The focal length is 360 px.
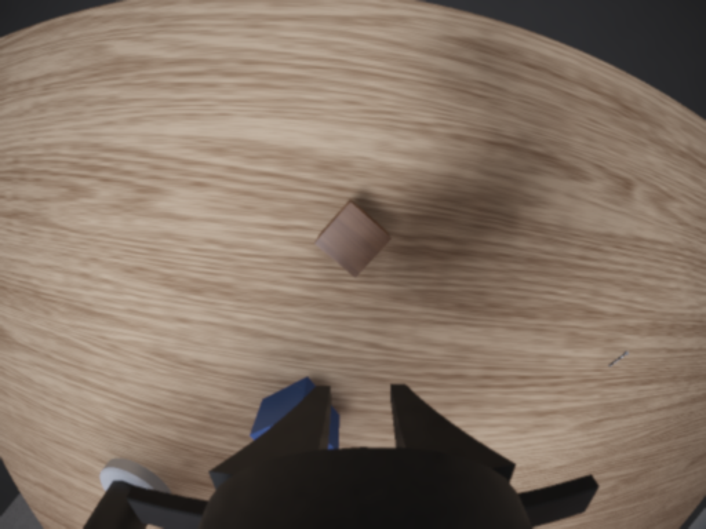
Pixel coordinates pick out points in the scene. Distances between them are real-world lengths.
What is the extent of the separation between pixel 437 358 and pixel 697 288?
30.4 cm

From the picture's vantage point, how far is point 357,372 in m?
0.262

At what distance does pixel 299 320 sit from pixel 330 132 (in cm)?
13.1

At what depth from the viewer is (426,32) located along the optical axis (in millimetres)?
202

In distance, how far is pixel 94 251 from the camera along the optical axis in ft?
0.773

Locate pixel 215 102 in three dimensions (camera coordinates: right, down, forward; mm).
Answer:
(-93, -109, 212)

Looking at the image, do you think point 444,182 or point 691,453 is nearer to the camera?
point 444,182

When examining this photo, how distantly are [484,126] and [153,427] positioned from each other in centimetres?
37.9

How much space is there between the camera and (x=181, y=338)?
254 millimetres

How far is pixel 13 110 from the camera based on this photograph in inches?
7.88

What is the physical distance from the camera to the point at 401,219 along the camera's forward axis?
234 mm

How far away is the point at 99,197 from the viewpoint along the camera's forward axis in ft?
0.739

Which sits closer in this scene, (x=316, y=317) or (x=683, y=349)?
(x=316, y=317)

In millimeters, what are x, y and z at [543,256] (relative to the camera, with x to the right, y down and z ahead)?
(143, -6, 242)

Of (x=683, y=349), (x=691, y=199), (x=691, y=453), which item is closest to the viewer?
(x=691, y=199)

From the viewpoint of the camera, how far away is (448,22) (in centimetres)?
19.9

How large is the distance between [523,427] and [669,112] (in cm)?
32.4
